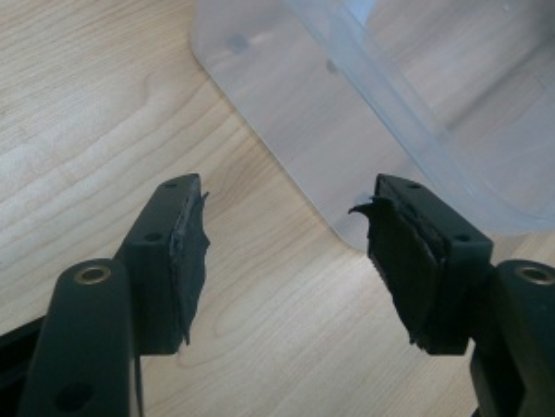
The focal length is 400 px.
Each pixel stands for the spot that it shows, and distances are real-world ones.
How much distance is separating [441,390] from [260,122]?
17.9 cm

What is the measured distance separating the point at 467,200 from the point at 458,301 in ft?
0.200

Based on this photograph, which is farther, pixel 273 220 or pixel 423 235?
pixel 273 220

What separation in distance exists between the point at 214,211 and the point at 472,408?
0.182 meters

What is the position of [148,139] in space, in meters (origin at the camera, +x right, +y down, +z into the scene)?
(-0.068, -0.036, 0.207)

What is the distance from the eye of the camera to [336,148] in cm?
18.9

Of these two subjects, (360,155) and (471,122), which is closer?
(360,155)

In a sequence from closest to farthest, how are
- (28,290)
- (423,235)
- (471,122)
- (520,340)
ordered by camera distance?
(520,340) → (423,235) → (28,290) → (471,122)

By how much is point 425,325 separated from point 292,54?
12.5 cm

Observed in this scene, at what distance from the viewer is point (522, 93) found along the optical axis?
301 mm

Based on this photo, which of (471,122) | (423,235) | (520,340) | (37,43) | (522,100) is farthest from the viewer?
(522,100)

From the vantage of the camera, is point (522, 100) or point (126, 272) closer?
point (126, 272)

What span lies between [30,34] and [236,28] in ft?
0.365

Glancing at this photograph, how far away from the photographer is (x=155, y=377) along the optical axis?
0.596 feet

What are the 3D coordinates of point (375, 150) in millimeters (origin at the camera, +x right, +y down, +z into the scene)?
(42, -25, 177)

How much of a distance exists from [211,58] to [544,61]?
264 millimetres

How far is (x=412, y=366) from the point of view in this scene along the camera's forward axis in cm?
22.3

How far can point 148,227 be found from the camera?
84 mm

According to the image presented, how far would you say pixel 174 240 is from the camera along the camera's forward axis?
82 mm

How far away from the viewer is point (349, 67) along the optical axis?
0.137m

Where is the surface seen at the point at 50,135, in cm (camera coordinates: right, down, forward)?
(-11.2, -3.6, 19.3)

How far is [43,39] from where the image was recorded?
20.3 centimetres

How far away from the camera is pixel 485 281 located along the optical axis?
0.259ft
